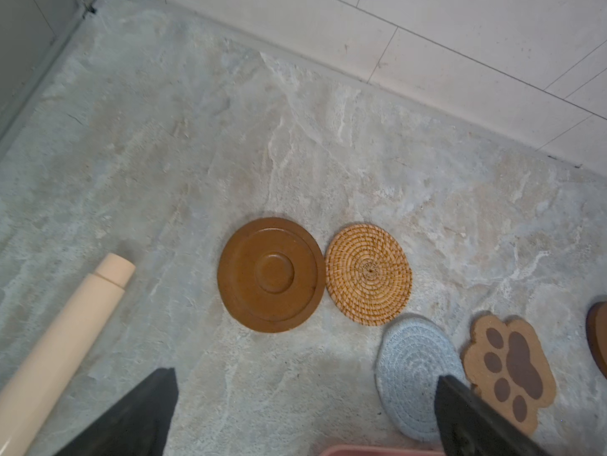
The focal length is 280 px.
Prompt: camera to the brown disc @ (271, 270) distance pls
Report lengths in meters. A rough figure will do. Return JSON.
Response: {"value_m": 0.29}

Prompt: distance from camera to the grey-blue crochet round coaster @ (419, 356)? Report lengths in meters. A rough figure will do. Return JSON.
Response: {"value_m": 0.30}

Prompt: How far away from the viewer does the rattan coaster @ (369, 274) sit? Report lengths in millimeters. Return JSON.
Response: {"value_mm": 319}

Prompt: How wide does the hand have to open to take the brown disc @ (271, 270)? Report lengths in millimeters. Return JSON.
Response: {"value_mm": 108}

